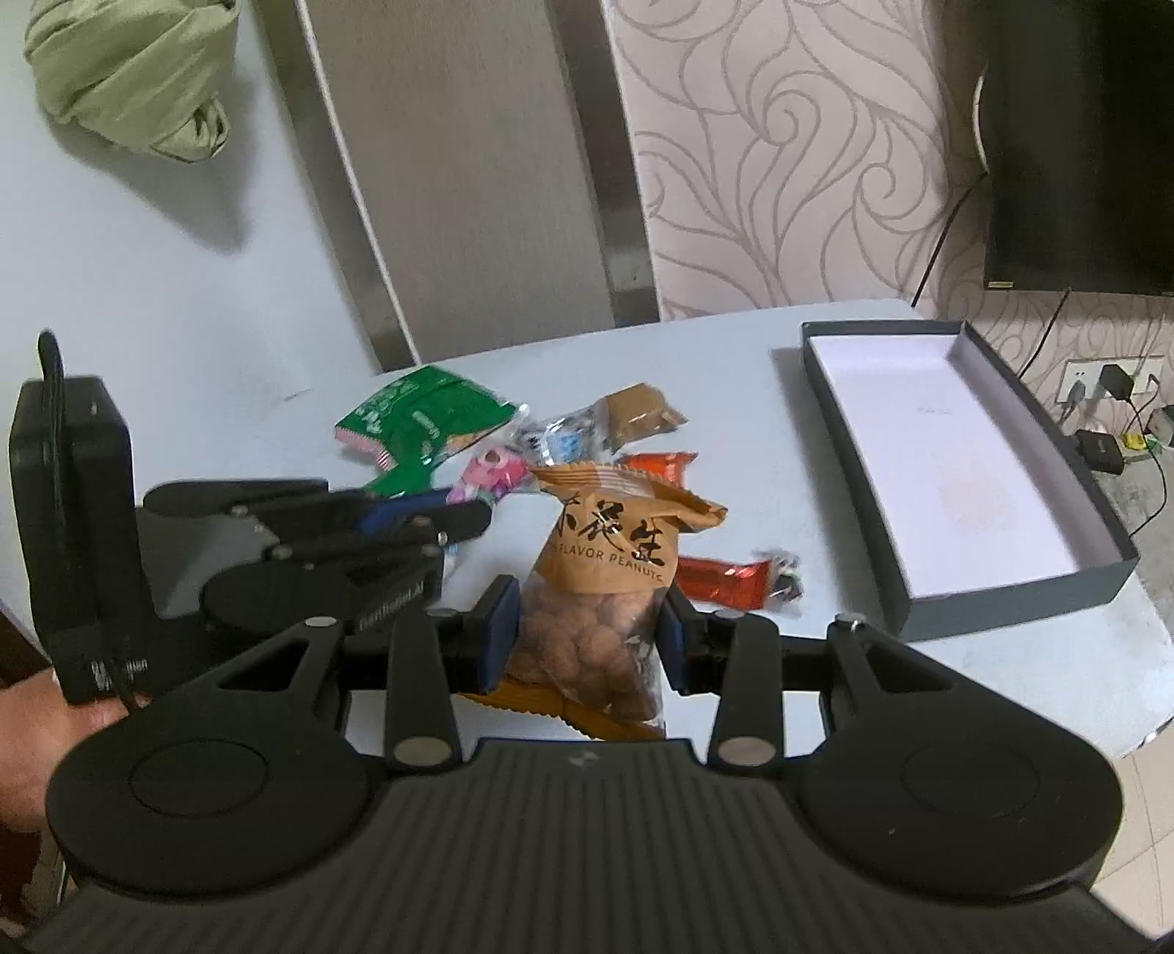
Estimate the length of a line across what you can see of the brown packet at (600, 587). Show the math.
Actual size ≈ 5.9 cm
Opposite edges: (568, 698), (635, 472)
Size in the image = √((635 − 568)² + (698 − 472)²) = 236 px
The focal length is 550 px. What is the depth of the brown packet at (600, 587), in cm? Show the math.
Distance = focal length × actual size / size in the image = 550 × 5.9 / 236 = 13.8 cm
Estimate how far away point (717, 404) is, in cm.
45.6
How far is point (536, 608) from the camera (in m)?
0.130
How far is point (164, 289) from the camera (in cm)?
53.2
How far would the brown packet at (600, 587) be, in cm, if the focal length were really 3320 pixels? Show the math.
Distance = focal length × actual size / size in the image = 3320 × 5.9 / 236 = 83.0 cm
